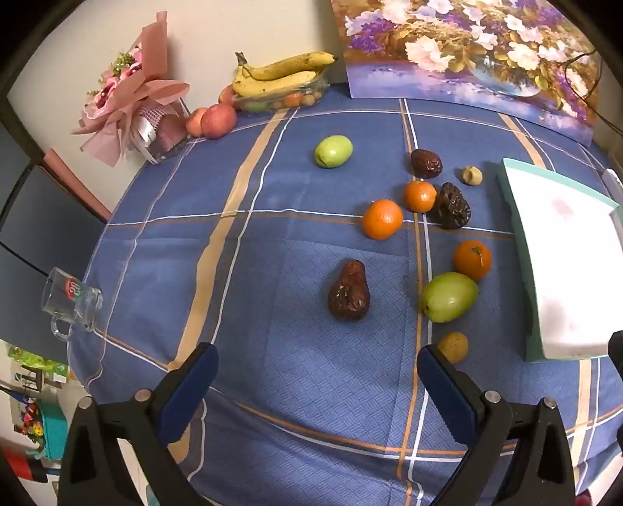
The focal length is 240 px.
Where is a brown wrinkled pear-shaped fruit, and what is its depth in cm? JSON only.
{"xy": [349, 294], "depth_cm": 18.2}
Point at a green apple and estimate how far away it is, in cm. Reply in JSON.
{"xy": [334, 150], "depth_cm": 25.5}
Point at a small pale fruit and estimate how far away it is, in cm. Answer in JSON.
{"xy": [470, 174], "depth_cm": 21.3}
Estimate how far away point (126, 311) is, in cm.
26.6
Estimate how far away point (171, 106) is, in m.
0.336
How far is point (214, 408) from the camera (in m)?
0.187
